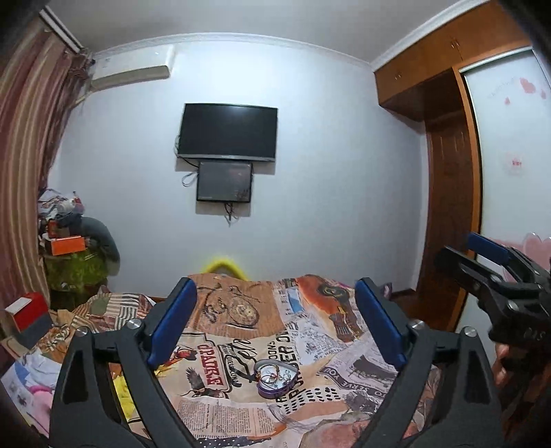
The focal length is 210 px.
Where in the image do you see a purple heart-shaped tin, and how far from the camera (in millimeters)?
[275,378], 369 millimeters

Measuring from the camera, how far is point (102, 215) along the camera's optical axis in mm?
1310

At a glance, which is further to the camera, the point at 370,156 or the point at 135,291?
the point at 370,156

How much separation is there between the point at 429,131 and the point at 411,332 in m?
2.599

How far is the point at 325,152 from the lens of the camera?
5.485 feet

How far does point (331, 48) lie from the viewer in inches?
60.04

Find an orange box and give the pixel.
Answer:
(67, 245)

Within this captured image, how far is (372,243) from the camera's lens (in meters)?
1.859

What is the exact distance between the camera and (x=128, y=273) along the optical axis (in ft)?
4.609

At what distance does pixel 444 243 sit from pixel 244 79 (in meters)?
2.424

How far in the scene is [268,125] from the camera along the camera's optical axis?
1.486m

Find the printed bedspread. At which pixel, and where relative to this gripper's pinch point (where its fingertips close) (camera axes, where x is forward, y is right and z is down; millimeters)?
(240, 320), offset (569, -126, 319)

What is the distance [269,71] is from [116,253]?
1.975 metres

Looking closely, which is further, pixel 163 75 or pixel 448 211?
pixel 448 211

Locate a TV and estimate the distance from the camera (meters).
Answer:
[227,133], 1.425 meters

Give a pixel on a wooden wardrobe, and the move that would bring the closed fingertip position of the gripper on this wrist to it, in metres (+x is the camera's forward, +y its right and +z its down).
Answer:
(447, 193), offset (1.469, 1.734, -0.327)

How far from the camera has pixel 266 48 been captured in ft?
4.808

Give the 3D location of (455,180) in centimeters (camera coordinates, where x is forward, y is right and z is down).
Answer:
(149.5, 176.1, -40.7)

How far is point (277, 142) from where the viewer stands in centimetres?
158.2

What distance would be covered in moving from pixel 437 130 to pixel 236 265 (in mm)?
2463

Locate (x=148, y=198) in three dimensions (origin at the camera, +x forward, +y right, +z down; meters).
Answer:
(1.405, -0.974, -0.180)

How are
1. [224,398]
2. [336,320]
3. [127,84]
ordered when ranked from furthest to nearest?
[127,84] > [336,320] > [224,398]
